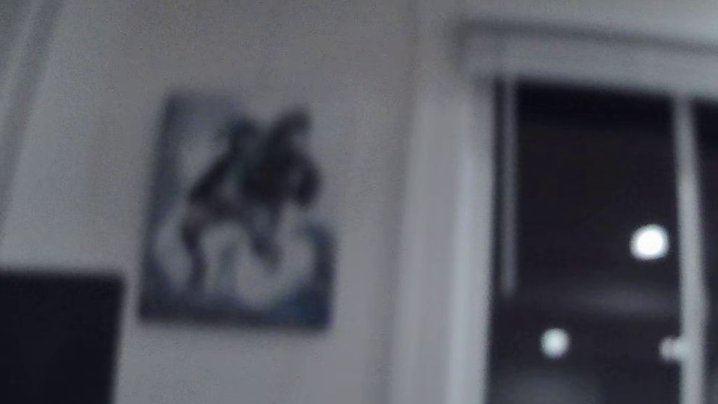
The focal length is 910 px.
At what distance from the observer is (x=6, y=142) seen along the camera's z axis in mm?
1173

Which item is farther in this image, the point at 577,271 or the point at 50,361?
the point at 577,271

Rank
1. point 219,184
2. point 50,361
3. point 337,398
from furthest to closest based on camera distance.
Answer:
point 219,184, point 337,398, point 50,361

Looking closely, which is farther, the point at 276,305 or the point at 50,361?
the point at 276,305

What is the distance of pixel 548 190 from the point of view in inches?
47.00

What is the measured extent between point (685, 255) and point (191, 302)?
654 millimetres

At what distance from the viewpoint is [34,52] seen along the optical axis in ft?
4.01

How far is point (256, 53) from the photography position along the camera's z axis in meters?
1.22

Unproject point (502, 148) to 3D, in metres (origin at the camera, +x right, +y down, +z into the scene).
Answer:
(0.194, -0.074, 1.214)

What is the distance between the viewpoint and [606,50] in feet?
4.03

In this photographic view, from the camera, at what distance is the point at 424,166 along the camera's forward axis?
1.16 meters

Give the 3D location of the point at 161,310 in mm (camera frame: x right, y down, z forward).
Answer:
(-249, 132, 1104)

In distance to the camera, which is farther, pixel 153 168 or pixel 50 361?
pixel 153 168

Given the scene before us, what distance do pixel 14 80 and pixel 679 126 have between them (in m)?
0.96

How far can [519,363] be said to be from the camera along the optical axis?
3.644 ft

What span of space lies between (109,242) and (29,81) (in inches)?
11.32

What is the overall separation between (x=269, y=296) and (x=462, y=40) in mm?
442

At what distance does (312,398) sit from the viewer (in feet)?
3.49

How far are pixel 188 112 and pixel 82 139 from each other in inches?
6.02

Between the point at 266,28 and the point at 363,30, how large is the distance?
136mm

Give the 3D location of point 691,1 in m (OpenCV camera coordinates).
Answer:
(0.495, -0.314, 1.257)

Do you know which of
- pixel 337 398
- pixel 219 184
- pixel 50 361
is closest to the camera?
pixel 50 361

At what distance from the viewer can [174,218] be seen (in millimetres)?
1141
